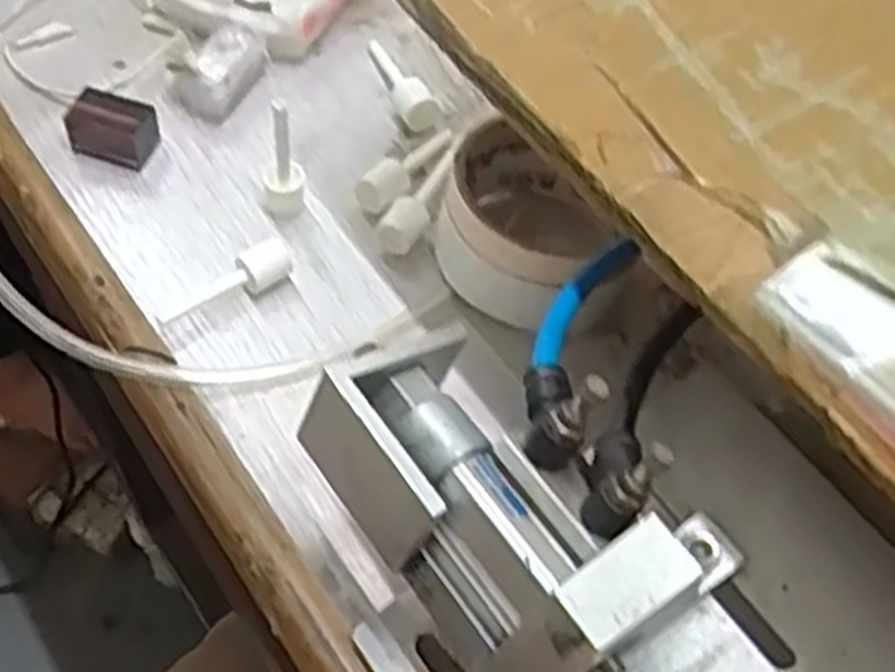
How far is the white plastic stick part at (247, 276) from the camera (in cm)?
43.9
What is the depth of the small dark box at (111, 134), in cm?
48.5
